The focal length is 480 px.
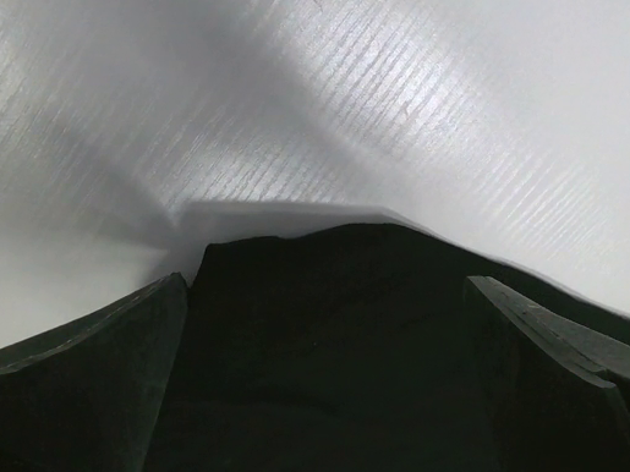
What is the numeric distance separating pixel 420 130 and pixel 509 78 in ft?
0.122

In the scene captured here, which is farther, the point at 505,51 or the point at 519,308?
the point at 505,51

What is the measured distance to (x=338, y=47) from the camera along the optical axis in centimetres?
14.2

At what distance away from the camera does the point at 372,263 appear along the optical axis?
0.194m

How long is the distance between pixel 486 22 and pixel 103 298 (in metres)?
0.157

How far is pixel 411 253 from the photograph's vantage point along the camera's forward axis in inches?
7.77

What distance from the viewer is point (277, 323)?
0.197m

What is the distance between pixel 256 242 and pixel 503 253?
11.6 cm

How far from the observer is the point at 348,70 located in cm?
14.7

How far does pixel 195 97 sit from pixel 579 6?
0.133m

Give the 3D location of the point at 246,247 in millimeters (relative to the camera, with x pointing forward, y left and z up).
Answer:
(172, 24, -4)

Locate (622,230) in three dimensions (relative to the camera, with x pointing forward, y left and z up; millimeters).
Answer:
(233, -157, 3)

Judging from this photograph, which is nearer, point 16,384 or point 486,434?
point 16,384

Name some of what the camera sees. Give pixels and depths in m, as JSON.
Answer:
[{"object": "black cloth", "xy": [333, 345], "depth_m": 0.214}]

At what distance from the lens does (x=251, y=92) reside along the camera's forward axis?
14.3 centimetres

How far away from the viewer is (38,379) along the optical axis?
0.267ft

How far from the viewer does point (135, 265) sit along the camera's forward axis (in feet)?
0.536

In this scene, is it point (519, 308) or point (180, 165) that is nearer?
point (519, 308)
